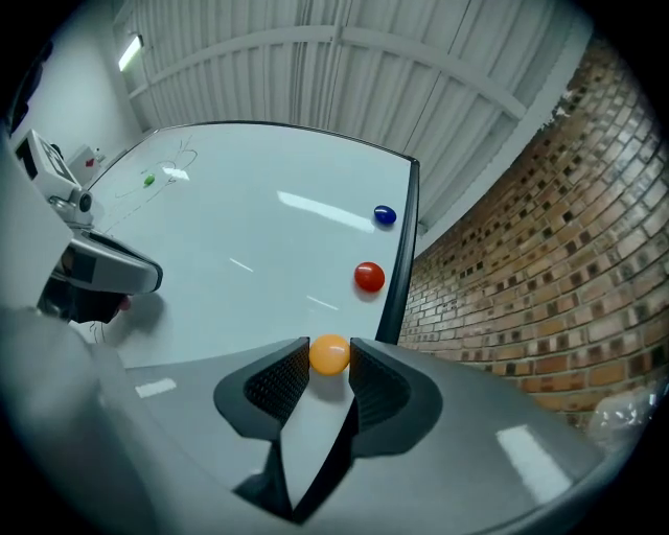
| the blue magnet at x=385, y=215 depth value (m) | 0.186 |
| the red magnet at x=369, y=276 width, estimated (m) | 0.030 |
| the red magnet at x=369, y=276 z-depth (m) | 0.142 |
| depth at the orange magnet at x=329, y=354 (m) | 0.110 |
